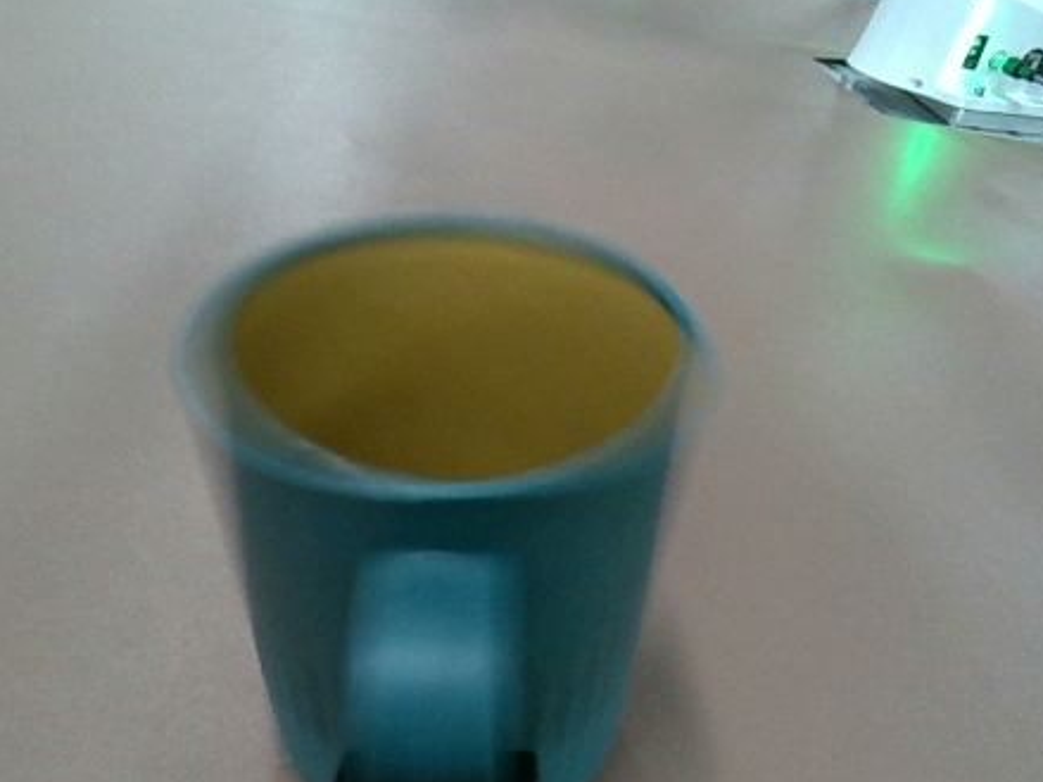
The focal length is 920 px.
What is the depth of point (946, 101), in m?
0.774
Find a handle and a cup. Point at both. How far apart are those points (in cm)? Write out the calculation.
Handle: at (433, 654), depth: about 11.7 cm
Cup: at (438, 405), depth: about 19.0 cm
Difference across the image: about 3.6 cm
Depth difference = 19.0 - 11.7 = 7.3 cm
Straight-line distance = sqrt(difference across the image^2 + depth difference^2) = sqrt(3.6^2 + 7.3^2) = 8.1 cm
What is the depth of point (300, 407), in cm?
17.5
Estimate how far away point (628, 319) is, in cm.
16.9
